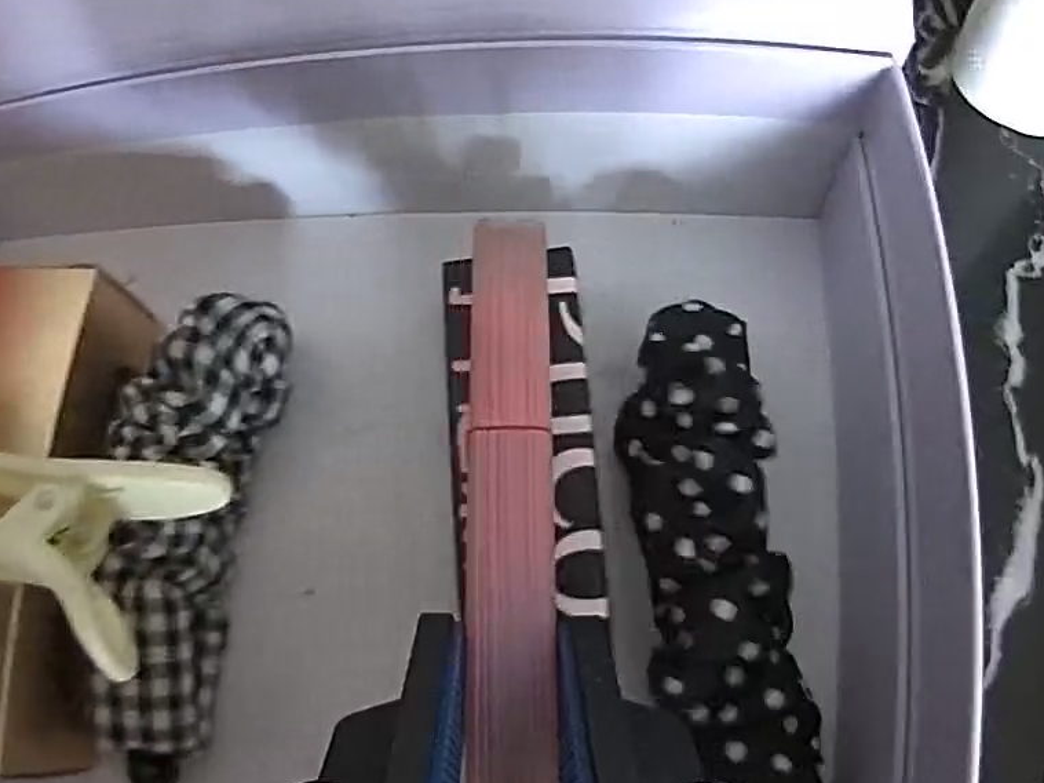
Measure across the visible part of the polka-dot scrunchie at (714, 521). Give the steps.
Actual size ~ 2.5 cm
Edges: (647, 585), (790, 561)
Apparent size = sqrt((790 - 647)**2 + (585 - 561)**2) = 145 px
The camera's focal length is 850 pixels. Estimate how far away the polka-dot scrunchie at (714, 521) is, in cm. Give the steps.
Distance = focal length * actual size / apparent size = 850 * 2.5 / 145 = 14.7 cm
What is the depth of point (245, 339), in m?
0.15
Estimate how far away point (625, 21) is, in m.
0.13
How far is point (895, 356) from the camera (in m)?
0.13
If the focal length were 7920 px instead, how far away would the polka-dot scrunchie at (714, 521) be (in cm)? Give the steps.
Distance = focal length * actual size / apparent size = 7920 * 2.5 / 145 = 136.6 cm
